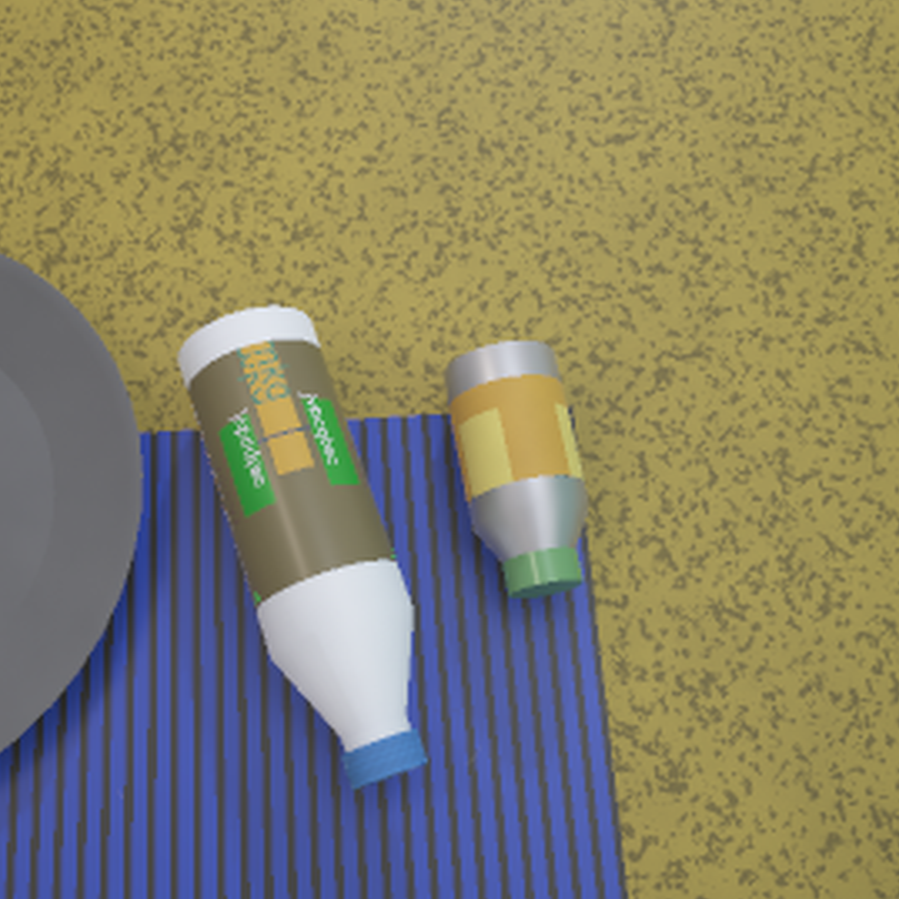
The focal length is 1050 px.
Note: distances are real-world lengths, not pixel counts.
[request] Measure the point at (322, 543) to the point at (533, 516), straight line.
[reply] Roughly 8.1 centimetres.
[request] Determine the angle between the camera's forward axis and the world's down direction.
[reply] Roughly 19 degrees.
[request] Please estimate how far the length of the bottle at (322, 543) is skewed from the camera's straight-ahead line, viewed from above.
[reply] Roughly 23 degrees.
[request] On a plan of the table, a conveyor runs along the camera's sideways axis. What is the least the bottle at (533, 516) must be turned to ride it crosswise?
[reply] Roughly 13 degrees.
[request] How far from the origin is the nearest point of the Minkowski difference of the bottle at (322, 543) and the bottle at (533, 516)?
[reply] Roughly 3.4 centimetres.
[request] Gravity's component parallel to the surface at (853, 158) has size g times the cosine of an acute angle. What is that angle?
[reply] Roughly 90 degrees.
